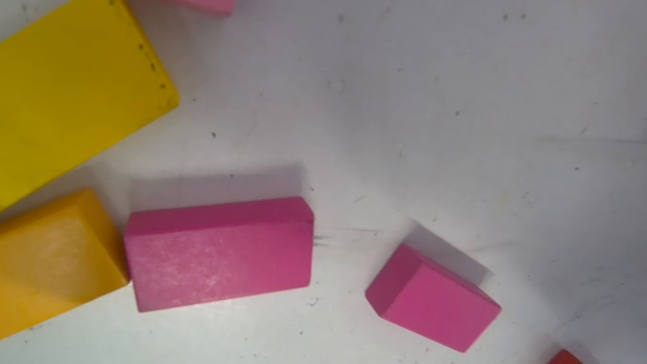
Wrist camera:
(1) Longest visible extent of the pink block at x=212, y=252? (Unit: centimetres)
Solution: 5.8 cm.
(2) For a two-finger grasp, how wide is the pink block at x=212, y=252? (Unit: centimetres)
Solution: 3.0 cm.
